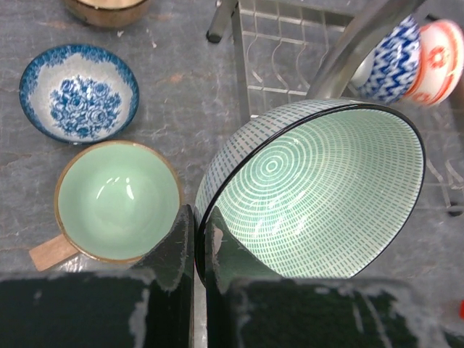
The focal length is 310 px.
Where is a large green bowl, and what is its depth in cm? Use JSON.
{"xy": [321, 188], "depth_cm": 17.2}
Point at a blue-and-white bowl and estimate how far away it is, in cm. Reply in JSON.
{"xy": [79, 95], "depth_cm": 37.2}
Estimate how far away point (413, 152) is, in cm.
13.5
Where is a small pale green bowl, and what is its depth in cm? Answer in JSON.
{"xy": [118, 199], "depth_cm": 33.7}
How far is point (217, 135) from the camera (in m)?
0.419
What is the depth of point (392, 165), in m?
0.147
